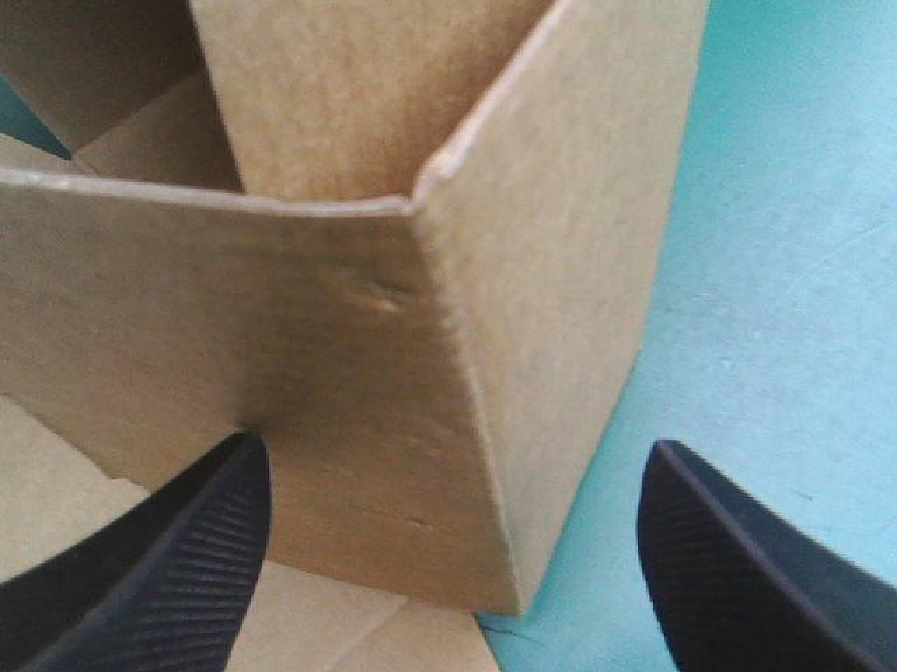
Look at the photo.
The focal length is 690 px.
Quick one: fingertip distance to the box at pixel [337, 336] (cm)? Answer in a sentence.
The distance from the fingertips to the box at pixel [337, 336] is 4.8 cm.
